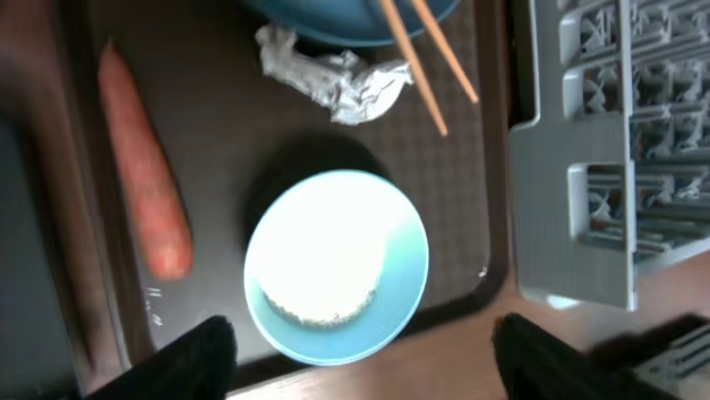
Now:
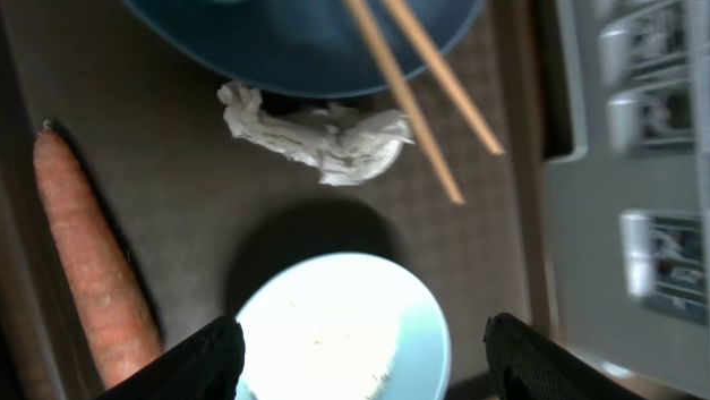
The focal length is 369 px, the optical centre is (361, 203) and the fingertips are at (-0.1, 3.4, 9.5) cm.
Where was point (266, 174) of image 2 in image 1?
[285, 111]
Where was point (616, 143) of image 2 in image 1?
[566, 110]
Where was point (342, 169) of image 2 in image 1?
[353, 105]
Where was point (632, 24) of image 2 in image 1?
[581, 19]
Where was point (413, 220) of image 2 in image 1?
[401, 166]
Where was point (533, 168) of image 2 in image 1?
[502, 132]
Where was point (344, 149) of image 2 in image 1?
[356, 89]
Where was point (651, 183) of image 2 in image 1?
[590, 141]
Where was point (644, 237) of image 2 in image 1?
[583, 187]
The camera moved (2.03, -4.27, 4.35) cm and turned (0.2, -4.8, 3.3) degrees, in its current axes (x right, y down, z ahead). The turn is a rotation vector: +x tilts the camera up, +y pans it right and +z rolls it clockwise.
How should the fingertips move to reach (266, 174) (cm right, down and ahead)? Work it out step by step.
Same point in image 1: (285, 111)
Lens distortion: small
Corrected for the turn = (285, 111) rotated by (-0.2, 4.8, -3.3) degrees = (312, 117)
Shift in y = 117 - 174 = -57 px
Pixels from centre = 117 - 203 = -86 px
Depth = (focal length × move down - pixels from centre × move ahead) / shift = (369 × (-4.27) - (-86) × 4.35) / (-57) = (-1575.63 - (-374.1)) / (-57) = -1201.53 / (-57) = 21.1 cm
Right of the camera = (x - centre x) × depth / focal length = (266 - 361) × 21.1 / 369 = -5.4 cm
Down from the camera = (y - centre y) × depth / focal length = (174 - 203) × 21.1 / 369 = -1.7 cm
Offset = (right, down, depth) - fingertips = (-5.4, -1.7, 21.1) - (-0.1, 3.4, 9.5) = (-5.3, -5.1, 11.6) cm
Between the fingers? no
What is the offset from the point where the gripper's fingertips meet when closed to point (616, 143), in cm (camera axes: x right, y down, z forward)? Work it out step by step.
Same point in image 1: (566, 110)
Lens distortion: small
Corrected for the turn = (566, 110) rotated by (-0.2, 4.8, -3.3) degrees = (602, 93)
Shift in y = 93 - 143 = -50 px
Pixels from centre = 93 - 203 = -110 px
Depth = (focal length × move down - pixels from centre × move ahead) / shift = (369 × (-4.27) - (-110) × 4.35) / (-50) = (-1575.63 - (-478.5)) / (-50) = -1097.13 / (-50) = 21.9 cm
Right of the camera ≈ 15.3 cm
Down from the camera ≈ -3.6 cm
Offset = (right, down, depth) - fingertips = (15.3, -3.6, 21.9) - (-0.1, 3.4, 9.5) = (15.4, -7.0, 12.4) cm
Between the fingers? no
